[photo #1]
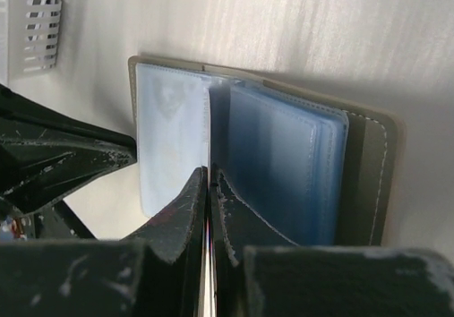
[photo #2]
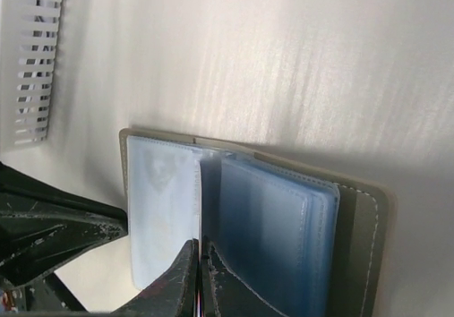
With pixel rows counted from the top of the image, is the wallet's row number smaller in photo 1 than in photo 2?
yes
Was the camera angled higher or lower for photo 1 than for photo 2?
lower
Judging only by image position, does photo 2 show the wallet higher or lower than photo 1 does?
lower
